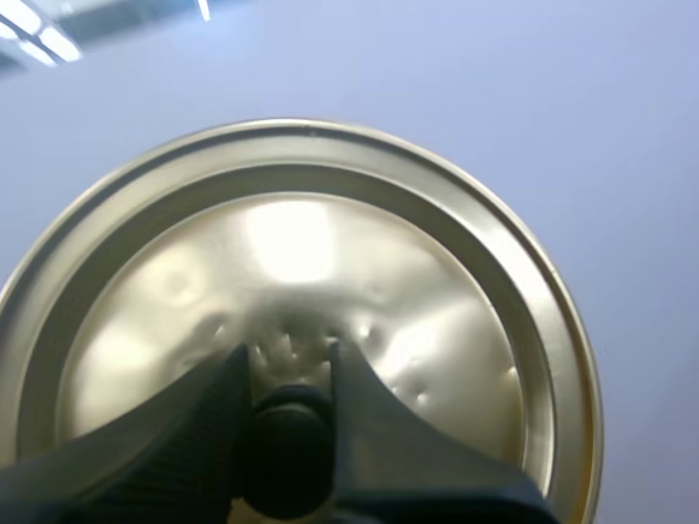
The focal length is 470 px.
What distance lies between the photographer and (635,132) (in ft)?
1.354

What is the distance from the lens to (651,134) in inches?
16.30

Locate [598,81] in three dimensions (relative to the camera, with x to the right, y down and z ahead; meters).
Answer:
(0.221, -0.161, 0.412)

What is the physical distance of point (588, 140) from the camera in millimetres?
410

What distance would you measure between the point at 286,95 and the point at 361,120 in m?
0.070

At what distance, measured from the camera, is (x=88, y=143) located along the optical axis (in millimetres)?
403

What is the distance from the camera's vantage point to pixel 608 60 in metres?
0.412

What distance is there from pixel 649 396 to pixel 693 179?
0.669ft

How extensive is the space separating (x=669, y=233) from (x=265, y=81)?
38.9cm

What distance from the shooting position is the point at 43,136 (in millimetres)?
400

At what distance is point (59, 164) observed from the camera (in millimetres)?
400

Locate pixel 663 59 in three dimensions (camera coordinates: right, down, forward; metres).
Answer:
(0.281, -0.182, 0.415)

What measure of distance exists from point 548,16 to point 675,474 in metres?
0.456

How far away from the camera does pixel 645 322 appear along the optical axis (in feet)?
1.393

